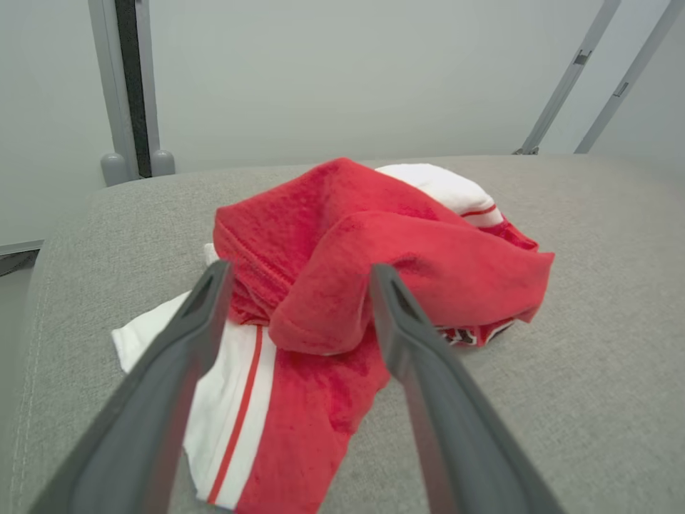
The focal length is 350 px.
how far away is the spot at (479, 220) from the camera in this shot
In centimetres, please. 24 centimetres
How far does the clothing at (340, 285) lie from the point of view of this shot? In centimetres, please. 13 centimetres
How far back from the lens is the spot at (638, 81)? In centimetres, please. 86 centimetres
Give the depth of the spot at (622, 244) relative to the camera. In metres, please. 0.39 metres
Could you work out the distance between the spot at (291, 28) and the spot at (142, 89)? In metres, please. 0.26 metres
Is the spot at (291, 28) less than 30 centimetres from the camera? nope
